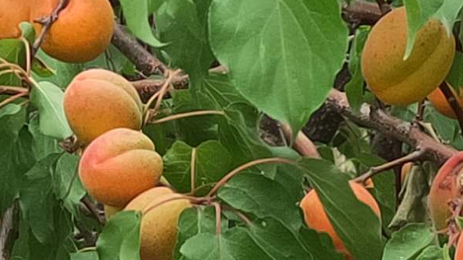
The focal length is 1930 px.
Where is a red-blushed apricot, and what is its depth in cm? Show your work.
Location: (409, 68)
Edge pixels: (365, 80), (451, 34)
Size in pixels = √((451 - 365)² + (80 - 34)²) = 98 px
Actual size ≈ 4.6 cm
Distance = focal length × actual size / size in pixels = 1930 × 4.6 / 98 = 90.6 cm
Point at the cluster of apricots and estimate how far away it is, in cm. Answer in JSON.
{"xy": [128, 180], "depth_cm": 92.5}
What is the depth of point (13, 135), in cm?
102.4
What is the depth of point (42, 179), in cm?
106.2
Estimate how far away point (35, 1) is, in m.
1.004
